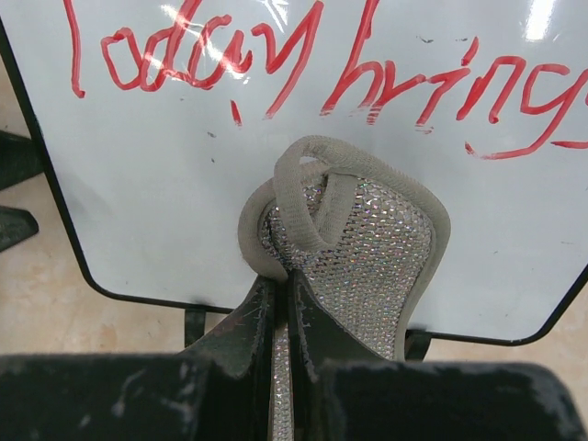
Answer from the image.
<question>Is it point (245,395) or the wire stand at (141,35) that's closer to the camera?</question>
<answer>no wire stand in this image</answer>
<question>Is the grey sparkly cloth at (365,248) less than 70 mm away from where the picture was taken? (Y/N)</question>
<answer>N</answer>
